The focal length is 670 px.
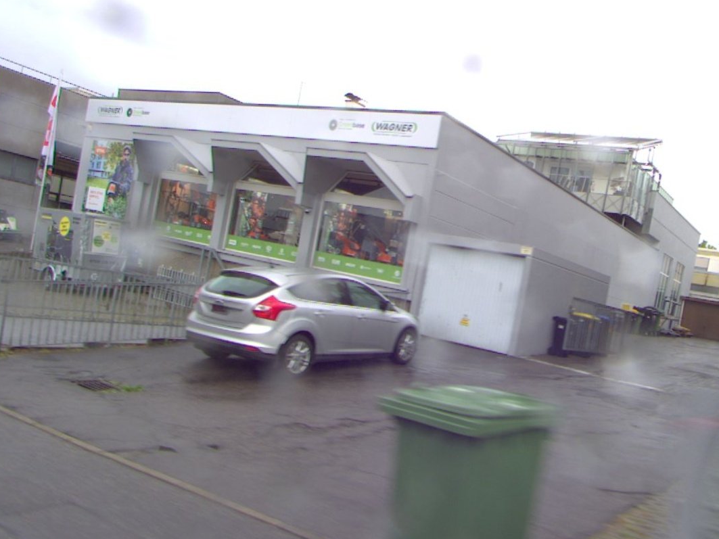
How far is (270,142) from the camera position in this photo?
19982 millimetres

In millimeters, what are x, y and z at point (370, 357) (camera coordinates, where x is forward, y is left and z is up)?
(10831, -192, -1373)

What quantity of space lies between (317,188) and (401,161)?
263 centimetres

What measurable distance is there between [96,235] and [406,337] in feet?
43.1

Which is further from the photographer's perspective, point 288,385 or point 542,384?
point 542,384

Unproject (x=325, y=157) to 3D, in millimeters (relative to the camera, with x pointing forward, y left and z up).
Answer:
(16840, 801, 2630)

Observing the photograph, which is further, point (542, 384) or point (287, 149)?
point (287, 149)

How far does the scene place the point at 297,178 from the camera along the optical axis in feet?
61.0

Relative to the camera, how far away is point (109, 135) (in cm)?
2489

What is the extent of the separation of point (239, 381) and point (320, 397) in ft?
4.48

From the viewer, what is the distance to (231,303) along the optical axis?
9360 mm

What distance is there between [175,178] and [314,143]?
621cm

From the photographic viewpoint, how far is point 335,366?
35.4 feet

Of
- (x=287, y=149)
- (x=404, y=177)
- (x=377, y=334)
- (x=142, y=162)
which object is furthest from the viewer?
(x=142, y=162)

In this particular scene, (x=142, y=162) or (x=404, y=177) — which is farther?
(x=142, y=162)

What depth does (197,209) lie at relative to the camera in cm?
2529

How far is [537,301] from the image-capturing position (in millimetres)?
15006

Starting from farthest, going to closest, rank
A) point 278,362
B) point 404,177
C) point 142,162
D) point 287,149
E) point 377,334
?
point 142,162 > point 287,149 > point 404,177 > point 377,334 > point 278,362

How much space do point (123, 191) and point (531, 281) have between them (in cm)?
1497

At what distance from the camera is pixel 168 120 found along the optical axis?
2292 centimetres

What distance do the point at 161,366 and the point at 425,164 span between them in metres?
8.90

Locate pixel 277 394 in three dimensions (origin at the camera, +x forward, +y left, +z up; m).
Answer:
(8.64, 1.01, -1.53)

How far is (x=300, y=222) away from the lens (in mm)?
21068
